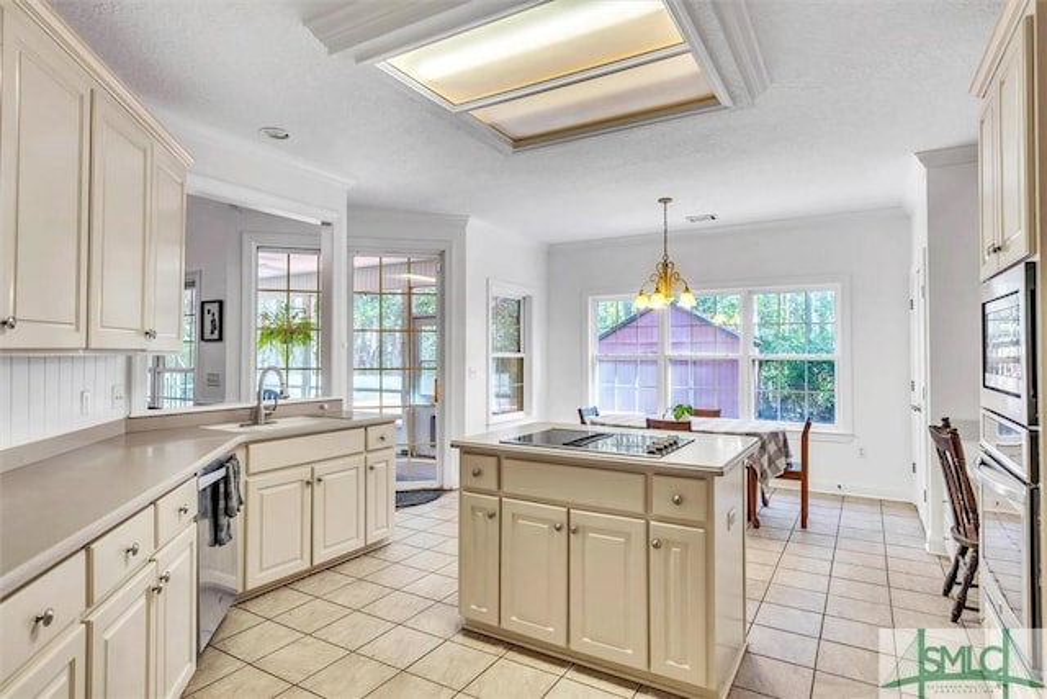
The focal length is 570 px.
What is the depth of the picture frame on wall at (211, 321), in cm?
457.8
